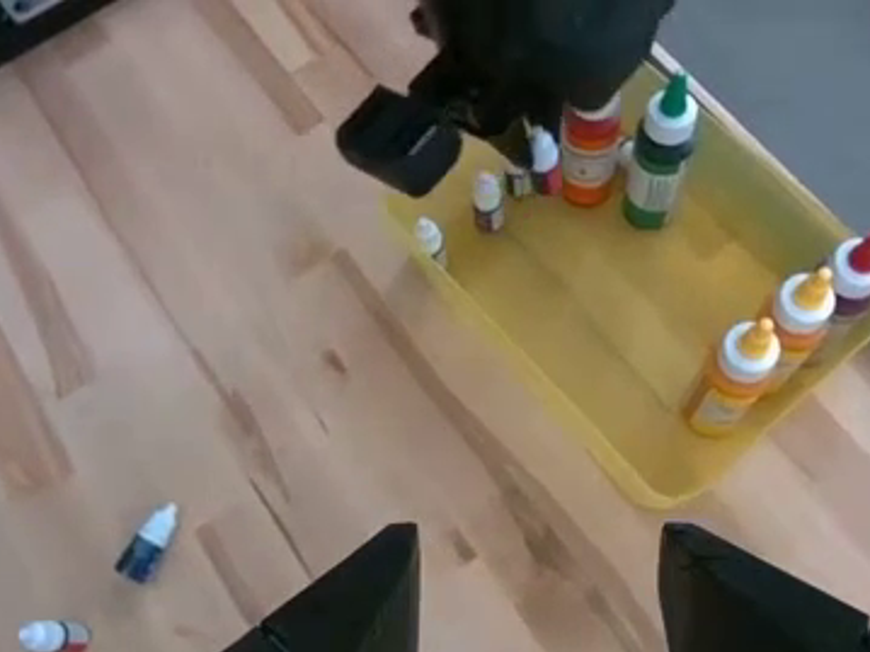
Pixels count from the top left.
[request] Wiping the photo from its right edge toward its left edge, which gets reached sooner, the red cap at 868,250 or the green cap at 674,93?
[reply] the red cap
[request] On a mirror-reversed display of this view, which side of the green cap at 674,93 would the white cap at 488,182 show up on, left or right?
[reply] right
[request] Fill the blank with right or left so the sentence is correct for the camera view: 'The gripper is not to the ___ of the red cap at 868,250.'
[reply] right
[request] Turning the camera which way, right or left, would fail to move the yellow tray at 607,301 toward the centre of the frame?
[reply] left
